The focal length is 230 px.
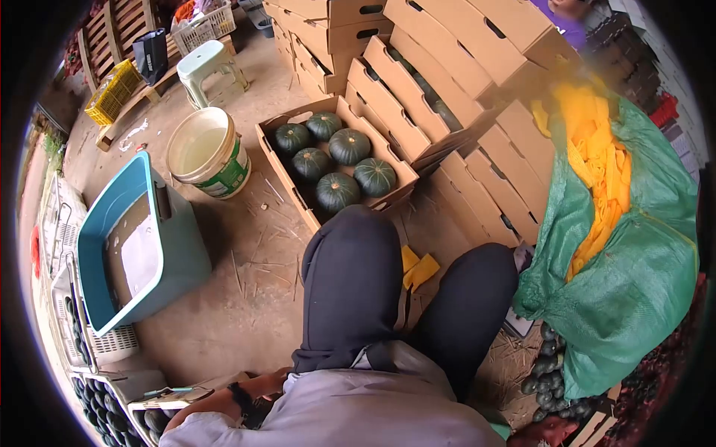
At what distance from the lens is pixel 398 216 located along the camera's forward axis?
797 millimetres

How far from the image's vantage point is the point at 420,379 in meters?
0.292

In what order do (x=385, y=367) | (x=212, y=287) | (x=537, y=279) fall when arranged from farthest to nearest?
1. (x=212, y=287)
2. (x=537, y=279)
3. (x=385, y=367)

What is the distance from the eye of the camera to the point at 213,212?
737 millimetres

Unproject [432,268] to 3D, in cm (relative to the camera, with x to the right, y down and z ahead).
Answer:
(22.9, 16.6, 74.8)

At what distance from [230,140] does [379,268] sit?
569 millimetres

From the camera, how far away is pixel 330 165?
53.7 centimetres

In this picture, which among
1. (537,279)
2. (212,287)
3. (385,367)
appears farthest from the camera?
(212,287)

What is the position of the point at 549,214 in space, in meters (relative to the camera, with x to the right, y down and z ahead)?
(0.393, -0.010, 0.373)

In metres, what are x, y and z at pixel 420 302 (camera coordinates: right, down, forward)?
(0.191, 0.290, 0.746)

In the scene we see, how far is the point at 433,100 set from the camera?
0.514m

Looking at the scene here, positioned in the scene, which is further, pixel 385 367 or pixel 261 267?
pixel 261 267

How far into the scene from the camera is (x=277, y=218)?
0.760 meters

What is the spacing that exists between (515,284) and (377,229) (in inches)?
12.99

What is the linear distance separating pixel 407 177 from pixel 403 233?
302 millimetres

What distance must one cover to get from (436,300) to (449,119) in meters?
0.431

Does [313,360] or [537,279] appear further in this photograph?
[537,279]

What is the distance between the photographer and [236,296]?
671 mm

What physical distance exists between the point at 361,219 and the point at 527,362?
108.5 centimetres

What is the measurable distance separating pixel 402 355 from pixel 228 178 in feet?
2.287

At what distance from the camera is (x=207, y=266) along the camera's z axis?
0.670 metres

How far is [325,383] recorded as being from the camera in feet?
0.840

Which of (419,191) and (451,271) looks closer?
(451,271)
